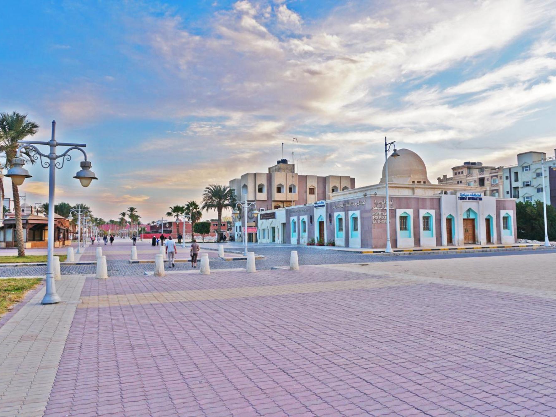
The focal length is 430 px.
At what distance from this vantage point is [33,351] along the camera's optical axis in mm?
6195

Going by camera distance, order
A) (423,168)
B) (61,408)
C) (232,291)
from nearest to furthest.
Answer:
(61,408) < (232,291) < (423,168)

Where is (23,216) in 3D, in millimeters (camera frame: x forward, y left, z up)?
(47316, 27981, -832)

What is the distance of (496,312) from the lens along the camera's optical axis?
8.62m

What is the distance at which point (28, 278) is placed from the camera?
53.0 feet

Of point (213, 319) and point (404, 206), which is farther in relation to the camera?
point (404, 206)

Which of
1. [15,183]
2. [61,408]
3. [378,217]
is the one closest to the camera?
[61,408]

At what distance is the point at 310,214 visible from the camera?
159 feet

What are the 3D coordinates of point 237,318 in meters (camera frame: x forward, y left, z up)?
(8.41, 0.79, -2.14)

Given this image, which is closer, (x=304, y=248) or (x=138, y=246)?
(x=304, y=248)

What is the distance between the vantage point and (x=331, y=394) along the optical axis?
443 centimetres

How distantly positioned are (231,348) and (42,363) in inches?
97.6

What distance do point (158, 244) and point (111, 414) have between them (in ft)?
169

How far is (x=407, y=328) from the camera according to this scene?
736cm

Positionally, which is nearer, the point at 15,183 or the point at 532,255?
the point at 15,183

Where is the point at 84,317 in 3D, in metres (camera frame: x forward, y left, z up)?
(8.76, 3.94, -2.22)

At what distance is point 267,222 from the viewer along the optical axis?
202 ft

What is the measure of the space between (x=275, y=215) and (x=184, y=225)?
751 inches

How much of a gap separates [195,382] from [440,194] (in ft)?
138

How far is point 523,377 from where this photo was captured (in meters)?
4.84

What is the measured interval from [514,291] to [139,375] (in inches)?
396

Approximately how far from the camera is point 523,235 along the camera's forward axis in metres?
55.4

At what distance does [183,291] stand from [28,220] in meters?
38.9
